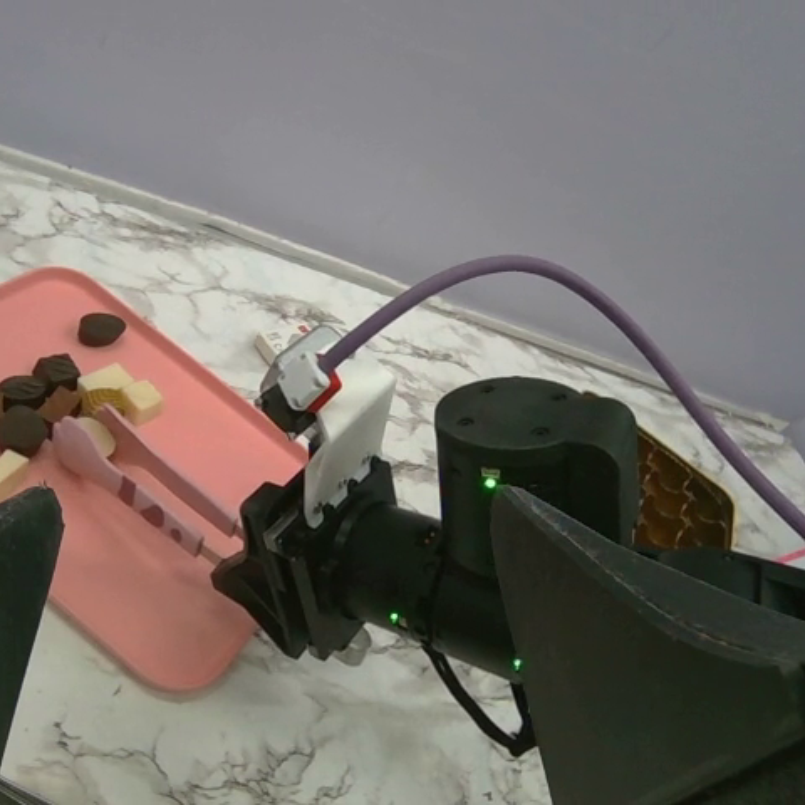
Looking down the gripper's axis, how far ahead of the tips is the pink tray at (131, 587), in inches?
4.8 inches.

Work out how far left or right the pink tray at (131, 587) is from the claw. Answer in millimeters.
Left 100 millimeters.

